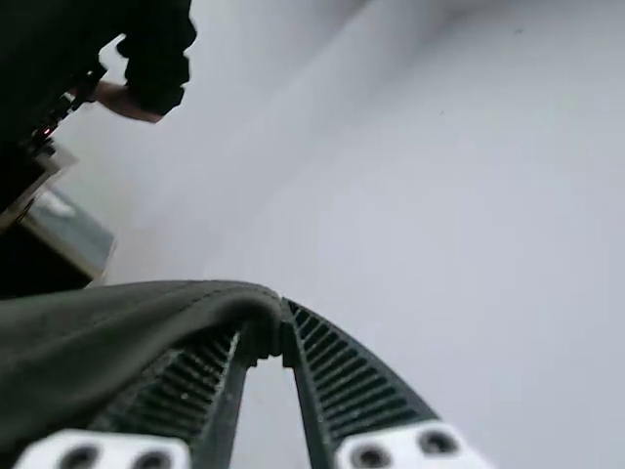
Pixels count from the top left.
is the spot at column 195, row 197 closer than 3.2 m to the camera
Yes
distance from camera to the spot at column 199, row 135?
1.265 m
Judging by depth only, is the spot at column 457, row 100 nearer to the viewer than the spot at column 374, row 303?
No
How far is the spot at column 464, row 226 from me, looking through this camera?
0.770 m
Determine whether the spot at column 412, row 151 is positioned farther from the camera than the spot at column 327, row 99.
No
